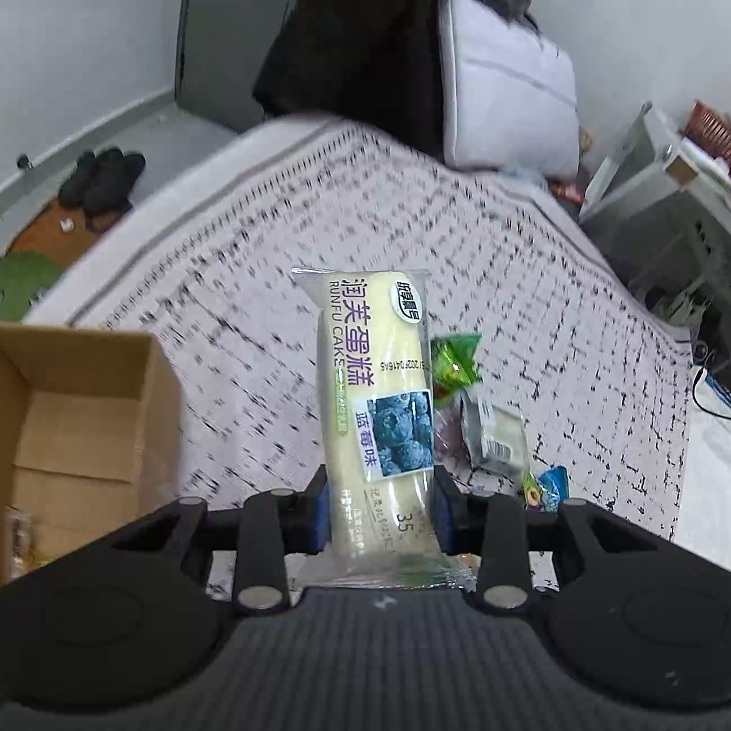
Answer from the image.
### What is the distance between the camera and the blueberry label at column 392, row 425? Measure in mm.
Approximately 137 mm

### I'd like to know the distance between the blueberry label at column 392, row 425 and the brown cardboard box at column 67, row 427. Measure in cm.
Approximately 29.2 cm

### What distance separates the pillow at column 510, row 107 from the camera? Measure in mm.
Approximately 515 mm

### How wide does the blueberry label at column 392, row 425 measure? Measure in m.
Approximately 0.025 m

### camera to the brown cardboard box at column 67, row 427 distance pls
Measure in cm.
Approximately 26.7 cm

